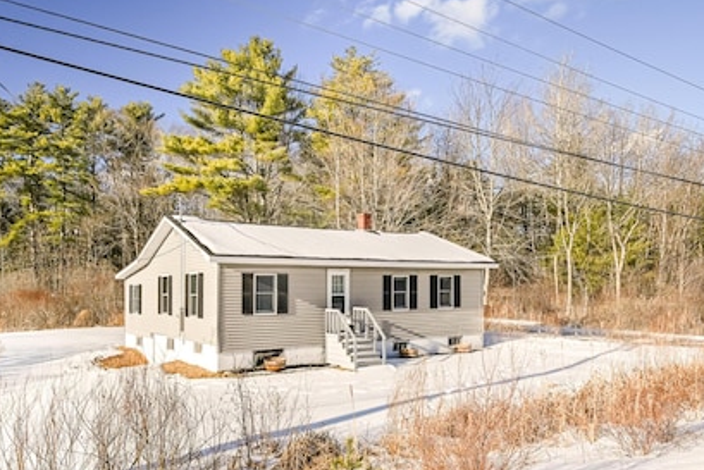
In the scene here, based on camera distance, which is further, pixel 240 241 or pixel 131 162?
pixel 131 162

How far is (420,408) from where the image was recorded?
721 cm

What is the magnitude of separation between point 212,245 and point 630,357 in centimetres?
1233

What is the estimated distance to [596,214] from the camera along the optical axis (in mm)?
31769

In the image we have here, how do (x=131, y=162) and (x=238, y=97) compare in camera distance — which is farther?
(x=131, y=162)

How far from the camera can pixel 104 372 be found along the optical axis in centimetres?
1464

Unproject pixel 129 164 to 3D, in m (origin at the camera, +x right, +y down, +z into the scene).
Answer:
(-14.77, -4.64, 36.88)

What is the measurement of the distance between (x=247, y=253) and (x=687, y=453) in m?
12.0

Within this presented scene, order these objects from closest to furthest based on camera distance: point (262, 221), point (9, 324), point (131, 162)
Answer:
1. point (9, 324)
2. point (262, 221)
3. point (131, 162)

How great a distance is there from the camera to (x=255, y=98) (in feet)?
102

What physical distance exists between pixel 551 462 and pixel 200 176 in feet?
86.1

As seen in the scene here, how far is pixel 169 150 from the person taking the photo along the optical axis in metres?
29.6

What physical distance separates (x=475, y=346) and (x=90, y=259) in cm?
2514

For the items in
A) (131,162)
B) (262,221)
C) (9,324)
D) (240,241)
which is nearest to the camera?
(240,241)

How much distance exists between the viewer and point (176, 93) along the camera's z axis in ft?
26.5

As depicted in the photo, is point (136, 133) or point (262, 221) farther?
point (136, 133)

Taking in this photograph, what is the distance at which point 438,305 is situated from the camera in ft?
63.9

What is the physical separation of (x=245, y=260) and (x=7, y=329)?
1697cm

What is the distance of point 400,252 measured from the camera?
19215 mm

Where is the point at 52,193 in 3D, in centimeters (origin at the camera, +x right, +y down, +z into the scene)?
(-1851, -252, 3402)

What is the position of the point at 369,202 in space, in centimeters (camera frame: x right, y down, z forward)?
(90, -170, 2971)

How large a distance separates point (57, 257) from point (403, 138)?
884 inches

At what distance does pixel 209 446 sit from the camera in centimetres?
737
